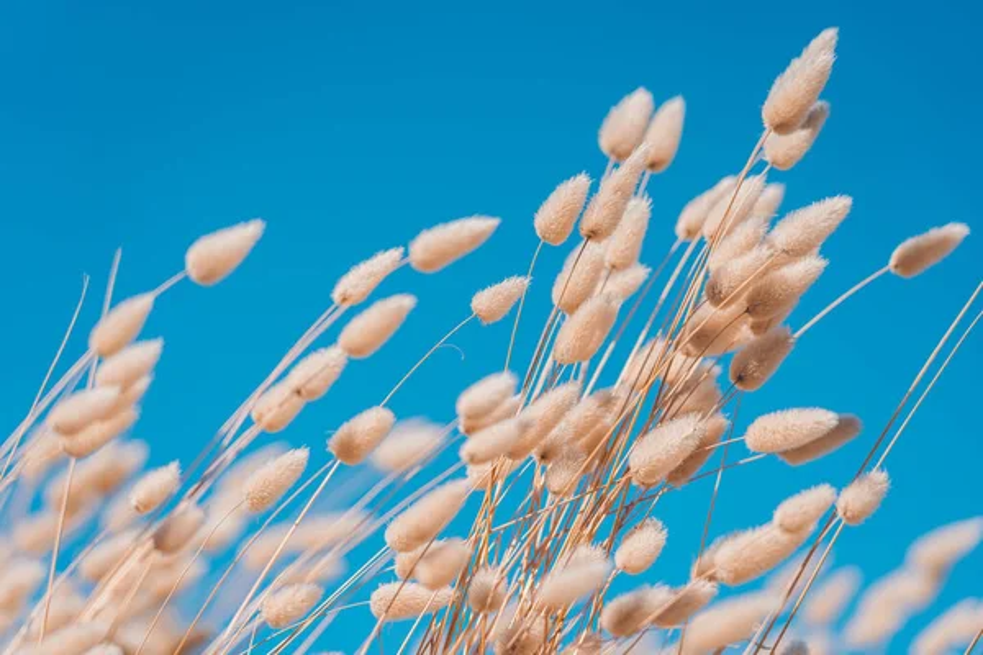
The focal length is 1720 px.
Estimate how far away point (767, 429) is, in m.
0.492
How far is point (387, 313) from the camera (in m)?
0.512
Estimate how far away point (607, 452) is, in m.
0.534
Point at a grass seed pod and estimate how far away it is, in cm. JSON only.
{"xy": [800, 84], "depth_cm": 53.0}
